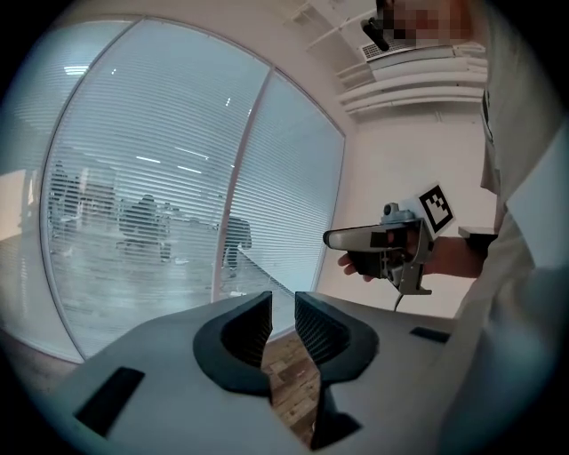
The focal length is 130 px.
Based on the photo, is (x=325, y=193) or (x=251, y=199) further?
(x=325, y=193)

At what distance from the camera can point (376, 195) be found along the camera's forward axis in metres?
1.351

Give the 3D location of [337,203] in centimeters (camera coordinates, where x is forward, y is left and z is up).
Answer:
(141.9, -58.7, 25.8)

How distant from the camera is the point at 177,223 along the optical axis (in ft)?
1.857

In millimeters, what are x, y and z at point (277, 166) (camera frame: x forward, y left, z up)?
(892, 45, 424)

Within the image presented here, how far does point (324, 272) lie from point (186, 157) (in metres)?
1.586

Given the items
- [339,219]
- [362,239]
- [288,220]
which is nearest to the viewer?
[362,239]

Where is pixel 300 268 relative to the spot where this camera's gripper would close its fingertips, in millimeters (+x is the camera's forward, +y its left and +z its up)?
(1111, -140, -337)

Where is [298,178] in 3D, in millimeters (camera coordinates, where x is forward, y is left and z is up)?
(1024, -111, 388)

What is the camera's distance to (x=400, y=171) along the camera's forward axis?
1174 mm

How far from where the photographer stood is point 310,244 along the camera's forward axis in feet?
4.110

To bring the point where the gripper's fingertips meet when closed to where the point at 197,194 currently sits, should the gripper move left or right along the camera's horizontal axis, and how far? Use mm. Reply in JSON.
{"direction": "left", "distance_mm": 449}

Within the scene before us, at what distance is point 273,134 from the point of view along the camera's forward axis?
0.821 meters

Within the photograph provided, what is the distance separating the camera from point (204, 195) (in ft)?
2.076

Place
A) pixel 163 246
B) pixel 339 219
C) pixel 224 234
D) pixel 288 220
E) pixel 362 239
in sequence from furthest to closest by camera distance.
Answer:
pixel 339 219, pixel 288 220, pixel 224 234, pixel 163 246, pixel 362 239

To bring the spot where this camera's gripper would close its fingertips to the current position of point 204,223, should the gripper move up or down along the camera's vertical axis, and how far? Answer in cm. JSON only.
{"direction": "up", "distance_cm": 7.3}

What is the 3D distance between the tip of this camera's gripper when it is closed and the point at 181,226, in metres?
0.705

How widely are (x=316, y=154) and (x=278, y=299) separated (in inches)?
53.13

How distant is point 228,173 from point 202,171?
145 millimetres

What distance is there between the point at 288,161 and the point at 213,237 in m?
0.733

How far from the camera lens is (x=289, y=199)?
1.005 metres

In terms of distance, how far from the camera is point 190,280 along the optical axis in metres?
0.637

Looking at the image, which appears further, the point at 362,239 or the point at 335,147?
the point at 335,147

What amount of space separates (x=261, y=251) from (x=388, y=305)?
54.42 inches

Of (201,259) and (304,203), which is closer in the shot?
(201,259)

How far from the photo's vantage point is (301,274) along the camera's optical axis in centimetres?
125.0

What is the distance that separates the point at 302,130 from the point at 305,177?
405 mm
